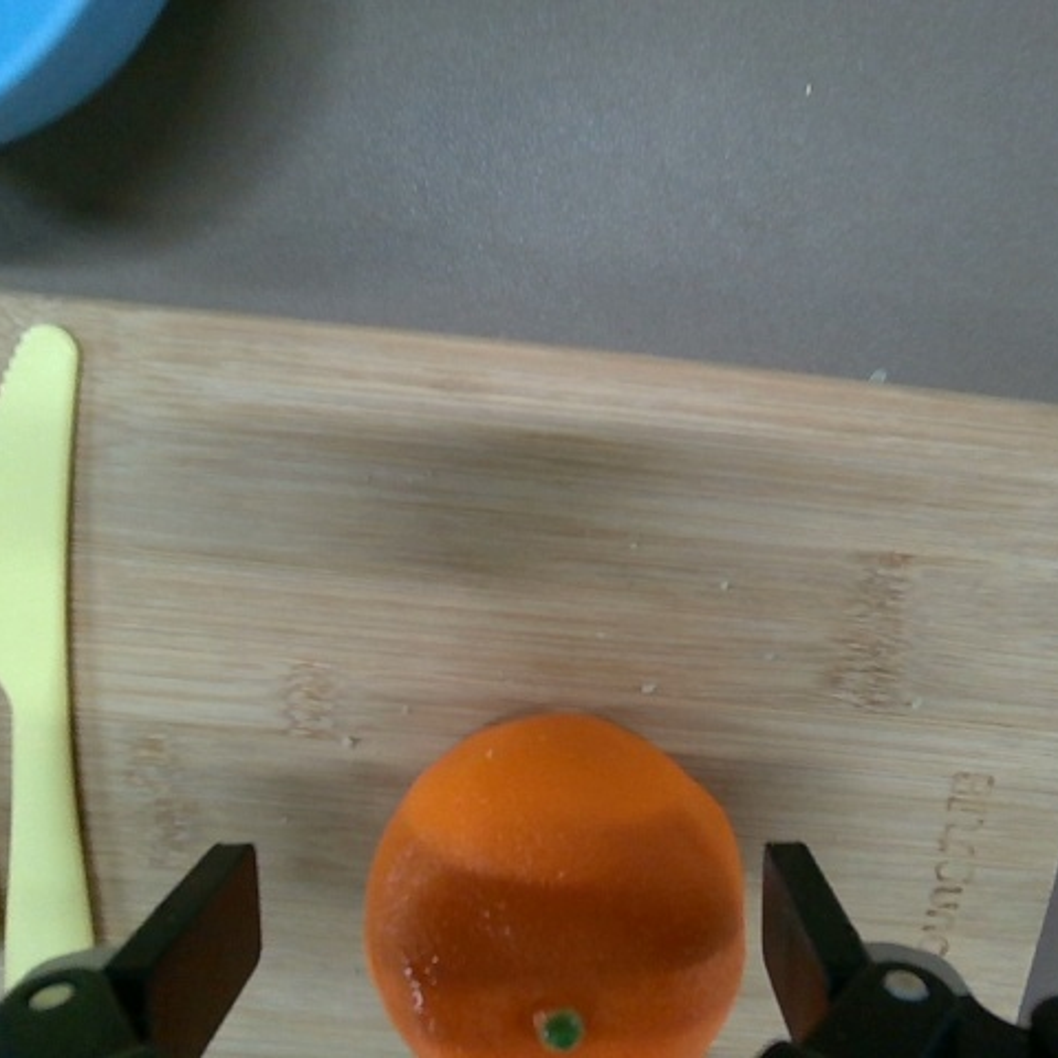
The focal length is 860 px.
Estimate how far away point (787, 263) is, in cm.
18.6
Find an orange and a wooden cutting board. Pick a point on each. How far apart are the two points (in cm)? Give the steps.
Orange: at (552, 902), depth ≈ 14.4 cm
Wooden cutting board: at (362, 545), depth ≈ 18.3 cm
Gap across the image ≈ 7.3 cm
Depth gap = 18.3 − 14.4 = 3.9 cm
Total distance = √(gap across the image² + depth gap²) = √(7.3² + 3.9²) = 8.3 cm
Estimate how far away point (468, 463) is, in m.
0.180
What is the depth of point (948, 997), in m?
0.102
